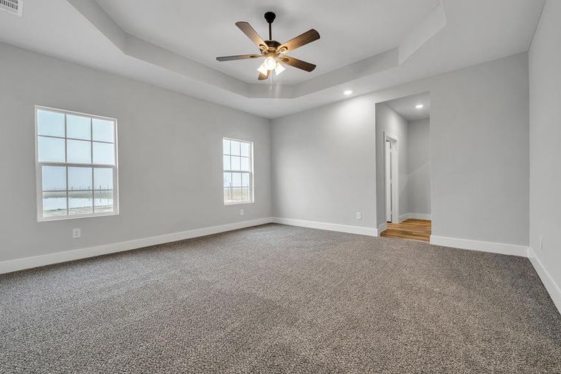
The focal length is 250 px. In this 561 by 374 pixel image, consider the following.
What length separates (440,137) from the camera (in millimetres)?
3912

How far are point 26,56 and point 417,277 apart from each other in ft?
17.0

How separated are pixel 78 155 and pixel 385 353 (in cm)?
420

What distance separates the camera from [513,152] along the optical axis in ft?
11.0

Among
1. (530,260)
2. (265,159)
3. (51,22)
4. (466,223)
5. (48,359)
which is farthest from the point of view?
(265,159)

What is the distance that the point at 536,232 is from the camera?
9.37 ft

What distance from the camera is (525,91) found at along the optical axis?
3.24 meters

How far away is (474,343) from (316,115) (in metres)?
4.70

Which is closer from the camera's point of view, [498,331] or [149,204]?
[498,331]

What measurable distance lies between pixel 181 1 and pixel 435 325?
12.1ft

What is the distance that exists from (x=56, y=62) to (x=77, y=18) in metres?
1.18

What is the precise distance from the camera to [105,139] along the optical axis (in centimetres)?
380

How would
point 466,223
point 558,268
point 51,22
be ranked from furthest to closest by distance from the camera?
point 466,223, point 51,22, point 558,268

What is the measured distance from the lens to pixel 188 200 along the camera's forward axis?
4720mm

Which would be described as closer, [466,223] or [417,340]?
[417,340]

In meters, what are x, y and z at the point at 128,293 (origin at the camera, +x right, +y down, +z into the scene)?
(-1.42, 0.99, 2.39)

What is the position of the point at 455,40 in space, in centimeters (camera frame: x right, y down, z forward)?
(205, -172, 294)

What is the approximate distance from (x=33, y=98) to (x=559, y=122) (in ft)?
17.7

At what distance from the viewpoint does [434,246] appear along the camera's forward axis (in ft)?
12.7

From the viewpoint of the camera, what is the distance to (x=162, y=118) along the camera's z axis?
435cm

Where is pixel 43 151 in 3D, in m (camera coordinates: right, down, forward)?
(-3.00, -0.45, 3.23)

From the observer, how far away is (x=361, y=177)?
4860 mm
